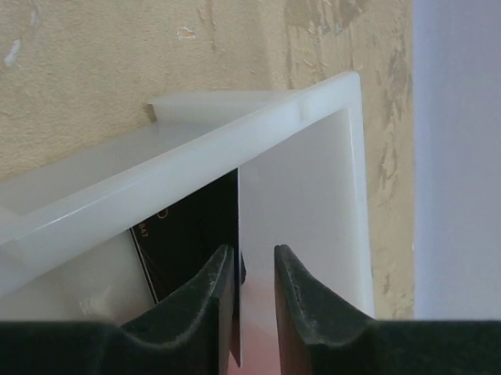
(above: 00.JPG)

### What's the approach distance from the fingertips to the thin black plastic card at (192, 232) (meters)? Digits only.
0.021

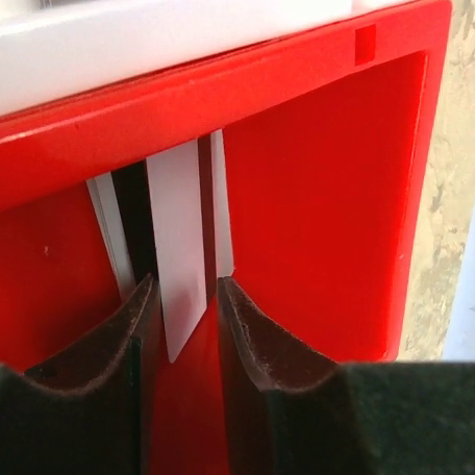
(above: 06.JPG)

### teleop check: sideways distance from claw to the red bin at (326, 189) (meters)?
0.044 to the right

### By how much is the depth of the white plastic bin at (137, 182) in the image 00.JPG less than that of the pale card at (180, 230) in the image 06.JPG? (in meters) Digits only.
0.082

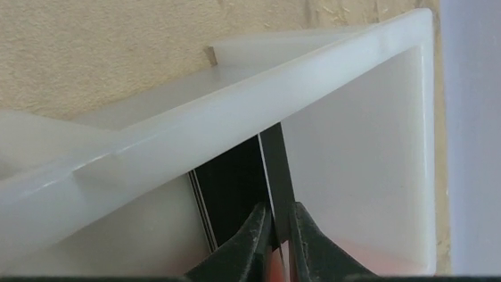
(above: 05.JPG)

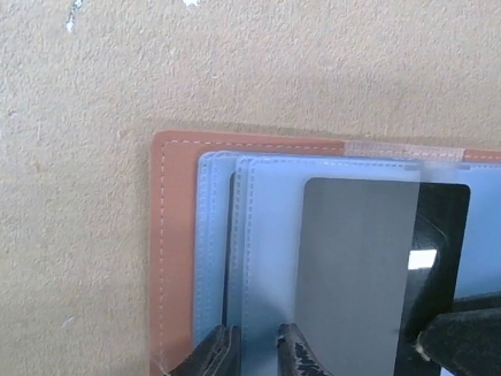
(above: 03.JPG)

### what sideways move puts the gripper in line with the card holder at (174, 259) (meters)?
0.025 to the left

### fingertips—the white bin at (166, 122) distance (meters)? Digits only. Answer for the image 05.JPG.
0.082

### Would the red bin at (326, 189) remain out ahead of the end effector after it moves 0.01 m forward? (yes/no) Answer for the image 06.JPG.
Yes.

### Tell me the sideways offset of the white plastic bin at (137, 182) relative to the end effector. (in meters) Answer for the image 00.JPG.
0.024 to the left

